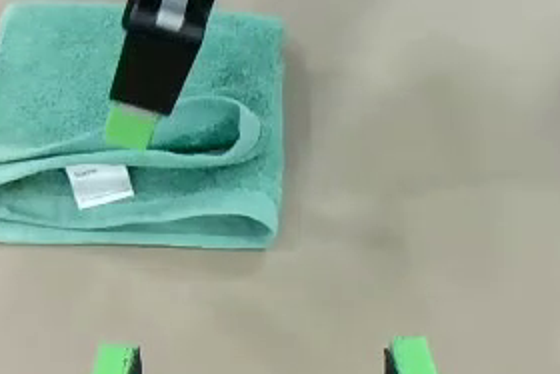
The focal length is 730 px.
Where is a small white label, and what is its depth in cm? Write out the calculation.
Pixel: (95, 183)
Opposite edges: (73, 188), (127, 175)
Apparent size = sqrt((127 - 73)**2 + (188 - 175)**2) = 56 px
Physical size ~ 3.2 cm
Depth = focal length * physical size / apparent size = 730 * 3.2 / 56 = 41.7 cm
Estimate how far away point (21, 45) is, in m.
0.454
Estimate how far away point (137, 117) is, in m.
0.309
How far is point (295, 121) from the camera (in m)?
0.450
